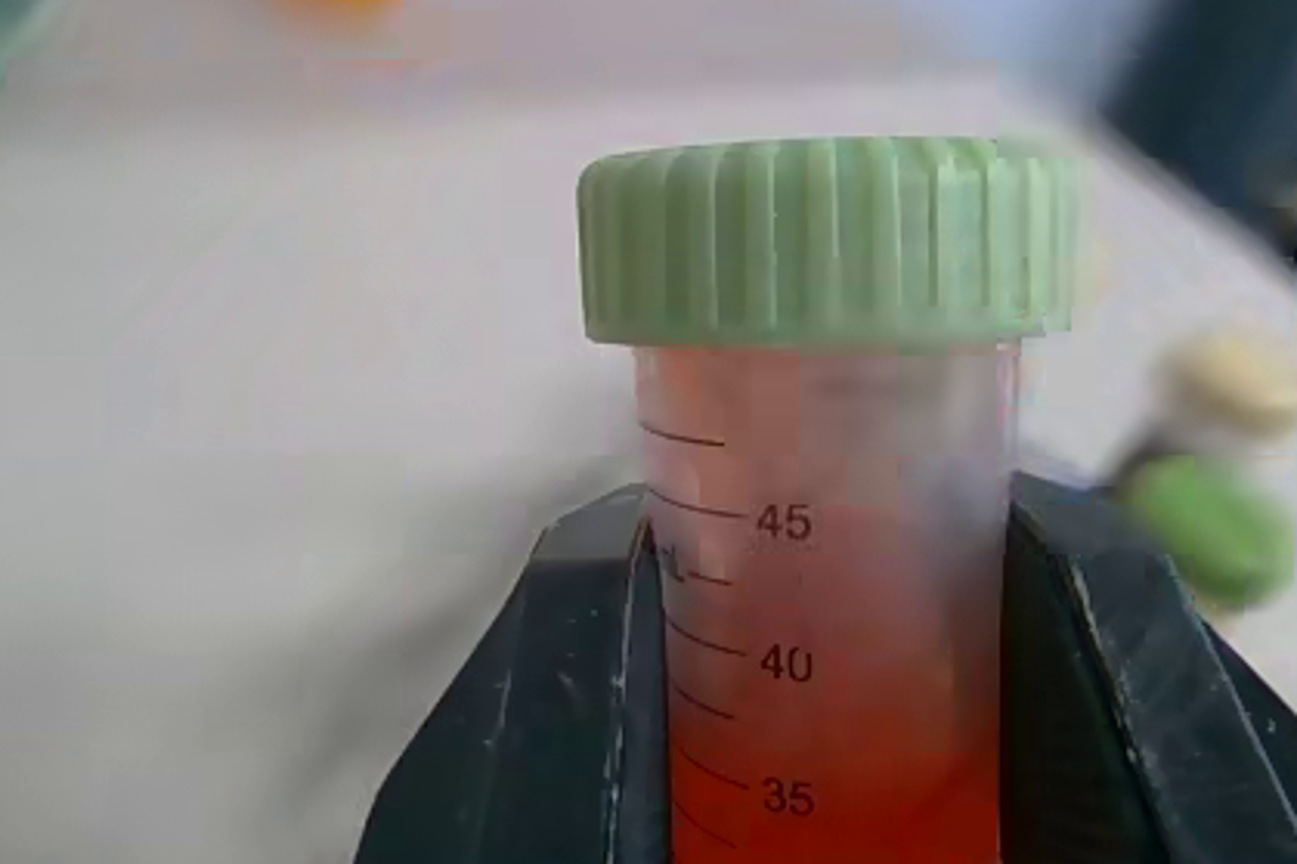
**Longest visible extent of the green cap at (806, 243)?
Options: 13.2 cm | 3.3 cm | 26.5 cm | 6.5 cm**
3.3 cm

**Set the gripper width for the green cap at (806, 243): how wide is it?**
1.2 cm.

